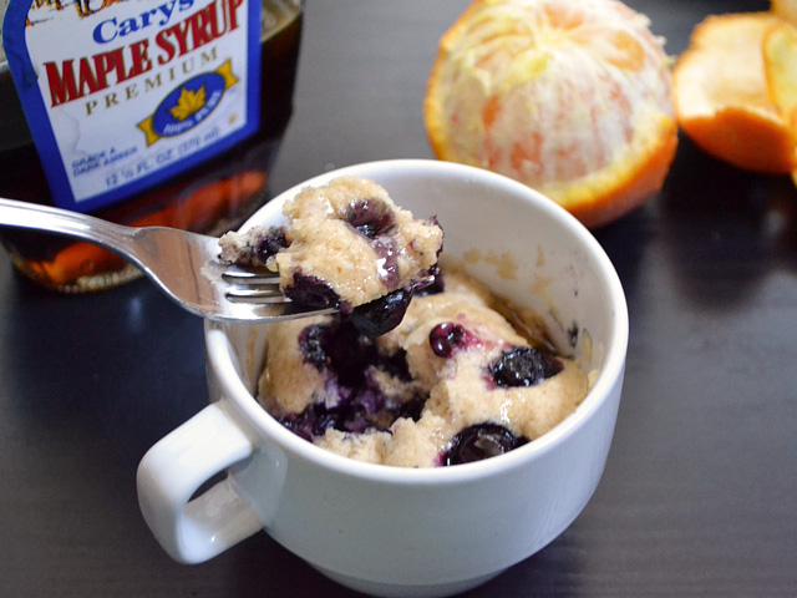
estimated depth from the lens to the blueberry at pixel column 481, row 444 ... 28cm.
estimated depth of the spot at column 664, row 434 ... 35cm.
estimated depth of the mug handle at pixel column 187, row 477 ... 26cm.
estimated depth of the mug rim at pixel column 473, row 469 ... 25cm.
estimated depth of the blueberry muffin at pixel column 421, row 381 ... 30cm.
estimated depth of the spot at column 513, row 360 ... 30cm.
